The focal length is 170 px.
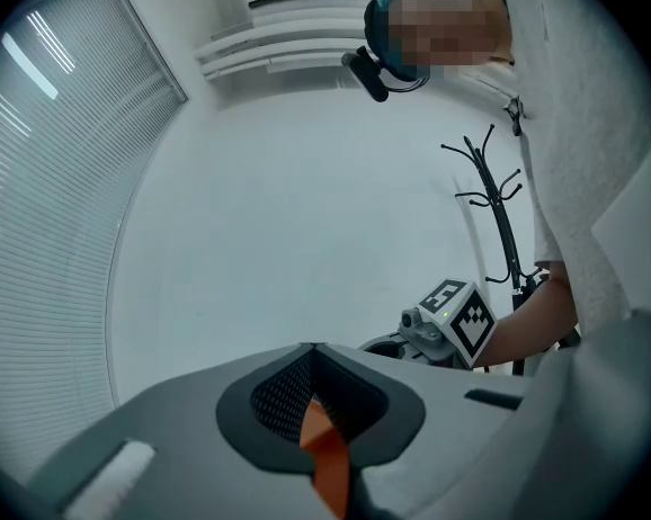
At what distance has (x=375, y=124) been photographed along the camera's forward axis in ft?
3.01

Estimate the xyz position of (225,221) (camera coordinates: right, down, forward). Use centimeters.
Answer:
(-51.1, -20.3, 78.6)

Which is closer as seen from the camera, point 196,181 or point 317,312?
point 317,312

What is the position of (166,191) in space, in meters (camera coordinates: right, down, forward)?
(-0.926, -0.408, 0.728)

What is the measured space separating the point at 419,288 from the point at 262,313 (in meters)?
0.67

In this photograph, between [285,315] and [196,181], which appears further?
[196,181]

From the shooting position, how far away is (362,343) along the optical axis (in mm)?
618

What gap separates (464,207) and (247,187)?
1165mm

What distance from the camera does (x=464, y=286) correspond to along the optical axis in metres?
0.16

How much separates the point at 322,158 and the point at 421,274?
2.523ft

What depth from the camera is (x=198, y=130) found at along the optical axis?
913mm

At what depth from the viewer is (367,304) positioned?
0.66m

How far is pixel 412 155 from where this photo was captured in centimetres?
83.6

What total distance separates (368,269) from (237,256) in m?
0.60

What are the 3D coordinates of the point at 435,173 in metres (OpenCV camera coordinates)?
(0.609, -0.478, 0.800)

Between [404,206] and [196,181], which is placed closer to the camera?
[404,206]

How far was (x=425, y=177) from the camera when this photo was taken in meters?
0.80

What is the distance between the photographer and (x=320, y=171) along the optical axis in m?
0.83

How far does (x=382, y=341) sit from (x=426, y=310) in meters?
0.09

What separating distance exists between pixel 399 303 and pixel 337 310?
25.4 cm

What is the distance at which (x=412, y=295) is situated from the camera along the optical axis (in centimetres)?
65.5
